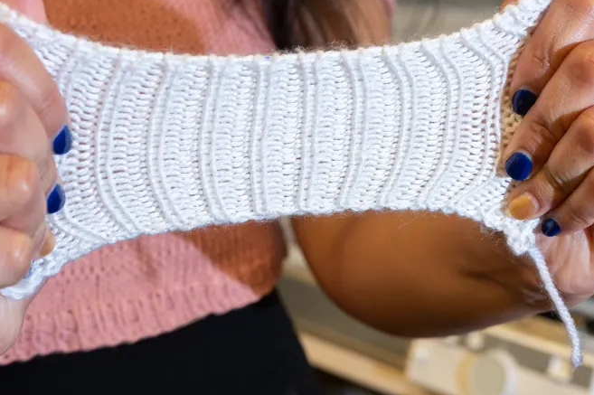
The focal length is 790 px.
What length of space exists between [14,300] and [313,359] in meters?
0.80

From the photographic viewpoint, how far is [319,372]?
1257 mm

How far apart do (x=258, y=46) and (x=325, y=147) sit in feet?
0.39

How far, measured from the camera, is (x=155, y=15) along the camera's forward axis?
19.4 inches

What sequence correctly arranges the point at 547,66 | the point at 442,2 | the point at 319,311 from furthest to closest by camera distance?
1. the point at 442,2
2. the point at 319,311
3. the point at 547,66

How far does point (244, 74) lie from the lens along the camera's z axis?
42 centimetres

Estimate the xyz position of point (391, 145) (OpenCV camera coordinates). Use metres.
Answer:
(0.05, -0.03, 0.45)

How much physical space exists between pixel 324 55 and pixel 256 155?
0.07 m

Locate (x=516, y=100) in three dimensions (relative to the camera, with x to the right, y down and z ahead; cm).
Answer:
(12, -5, 41)

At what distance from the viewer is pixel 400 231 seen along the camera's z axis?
0.51 metres

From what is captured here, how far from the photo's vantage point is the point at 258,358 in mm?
561

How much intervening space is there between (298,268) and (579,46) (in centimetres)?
84

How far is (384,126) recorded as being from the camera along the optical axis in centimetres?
45

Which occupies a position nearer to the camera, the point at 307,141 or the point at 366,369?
the point at 307,141

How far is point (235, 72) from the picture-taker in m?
0.42

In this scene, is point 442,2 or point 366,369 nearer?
point 366,369

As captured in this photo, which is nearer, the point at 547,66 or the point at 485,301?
the point at 547,66

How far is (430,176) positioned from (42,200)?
22 centimetres

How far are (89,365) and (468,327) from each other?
24 cm

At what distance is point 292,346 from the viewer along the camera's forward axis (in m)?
0.60

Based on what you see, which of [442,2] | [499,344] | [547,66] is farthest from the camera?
[442,2]

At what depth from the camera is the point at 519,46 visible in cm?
41

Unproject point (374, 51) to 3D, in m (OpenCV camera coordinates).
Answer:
(0.04, -0.08, 0.42)
